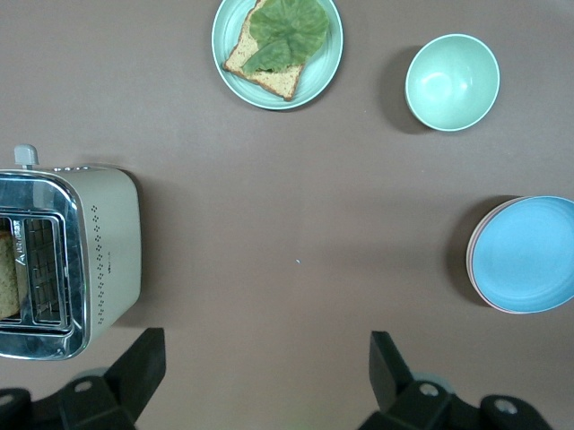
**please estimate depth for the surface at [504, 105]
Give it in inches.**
21.8

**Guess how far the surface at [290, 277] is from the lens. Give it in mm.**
607

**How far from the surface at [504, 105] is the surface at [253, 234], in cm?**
45.9

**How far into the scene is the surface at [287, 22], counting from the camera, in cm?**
51.2

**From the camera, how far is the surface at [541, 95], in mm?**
549

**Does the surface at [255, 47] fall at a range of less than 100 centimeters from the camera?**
Yes.

